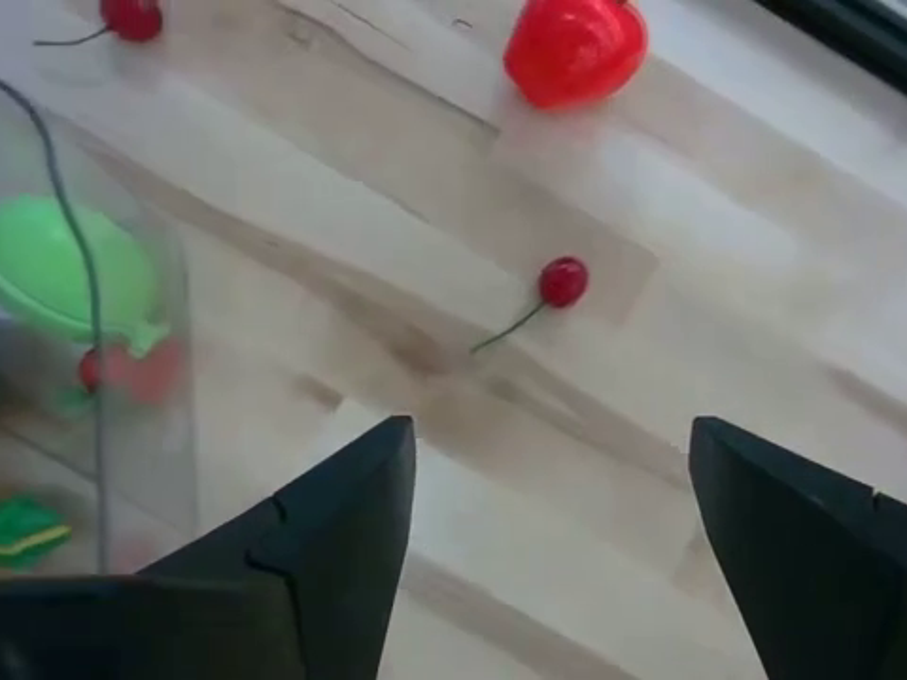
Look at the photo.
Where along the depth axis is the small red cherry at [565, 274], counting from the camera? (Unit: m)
I'd estimate 0.275 m.
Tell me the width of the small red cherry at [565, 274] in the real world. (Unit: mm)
About 21 mm, judging by the image.
